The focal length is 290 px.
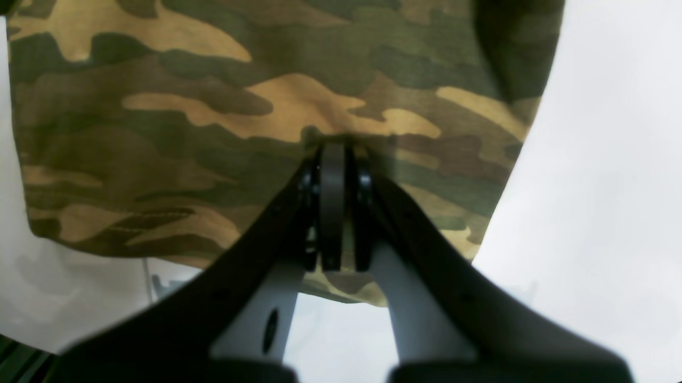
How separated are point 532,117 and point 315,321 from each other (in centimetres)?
12.5

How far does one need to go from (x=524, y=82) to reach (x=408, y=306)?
0.09 meters

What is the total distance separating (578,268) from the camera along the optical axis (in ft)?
0.43

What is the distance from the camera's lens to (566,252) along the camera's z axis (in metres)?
0.13

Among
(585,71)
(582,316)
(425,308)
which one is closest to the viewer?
(425,308)

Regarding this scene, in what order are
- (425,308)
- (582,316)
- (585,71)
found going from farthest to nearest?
1. (582,316)
2. (585,71)
3. (425,308)

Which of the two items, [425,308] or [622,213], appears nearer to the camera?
[425,308]

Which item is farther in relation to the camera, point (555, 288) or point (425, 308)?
point (555, 288)

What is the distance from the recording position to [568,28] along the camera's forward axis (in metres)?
0.09

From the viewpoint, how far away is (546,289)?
0.440 ft

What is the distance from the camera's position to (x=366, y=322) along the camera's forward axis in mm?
140

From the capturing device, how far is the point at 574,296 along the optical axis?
0.445 feet

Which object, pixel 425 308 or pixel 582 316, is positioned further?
pixel 582 316

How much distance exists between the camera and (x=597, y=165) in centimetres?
11.2

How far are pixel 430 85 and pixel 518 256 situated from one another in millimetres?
84

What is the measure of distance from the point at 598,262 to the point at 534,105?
0.08 meters

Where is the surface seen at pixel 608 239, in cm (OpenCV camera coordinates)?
(11.5, 2.1, 12.4)

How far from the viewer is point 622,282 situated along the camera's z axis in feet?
0.44

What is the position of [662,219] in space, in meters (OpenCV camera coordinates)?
(0.135, 0.012, 0.121)

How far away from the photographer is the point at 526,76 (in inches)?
3.90

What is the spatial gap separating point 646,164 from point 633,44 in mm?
47

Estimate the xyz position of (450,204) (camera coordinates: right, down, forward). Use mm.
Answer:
(45, 5, 120)
